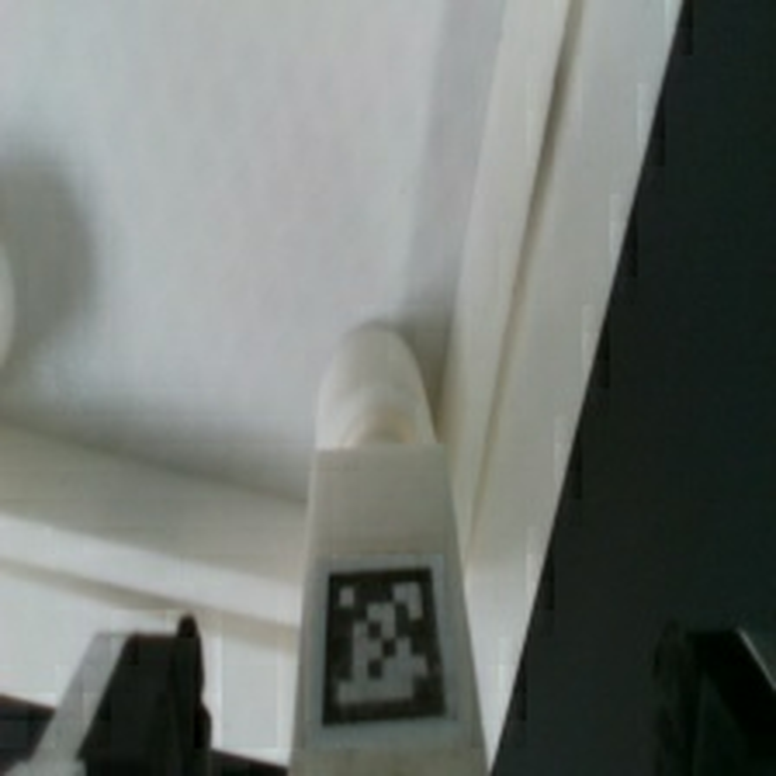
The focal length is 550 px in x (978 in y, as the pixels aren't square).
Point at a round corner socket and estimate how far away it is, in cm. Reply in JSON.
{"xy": [372, 393], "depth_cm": 13.5}
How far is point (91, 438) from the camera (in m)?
0.152
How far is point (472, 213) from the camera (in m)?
0.153
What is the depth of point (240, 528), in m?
0.149
